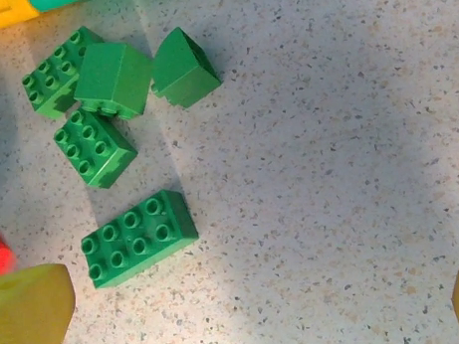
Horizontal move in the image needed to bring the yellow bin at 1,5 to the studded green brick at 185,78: right.
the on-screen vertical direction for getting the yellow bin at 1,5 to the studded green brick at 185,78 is down
